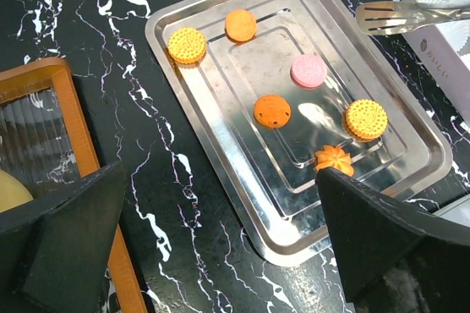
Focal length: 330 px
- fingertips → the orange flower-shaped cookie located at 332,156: 0.252 m.
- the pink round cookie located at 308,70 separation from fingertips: 0.302 m.
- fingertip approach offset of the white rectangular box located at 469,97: 0.202 m.
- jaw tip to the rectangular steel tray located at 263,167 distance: 0.231 m.
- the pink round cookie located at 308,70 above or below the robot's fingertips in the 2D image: Above.
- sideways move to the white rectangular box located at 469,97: Right: 0.287 m.
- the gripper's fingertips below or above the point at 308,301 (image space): Above.
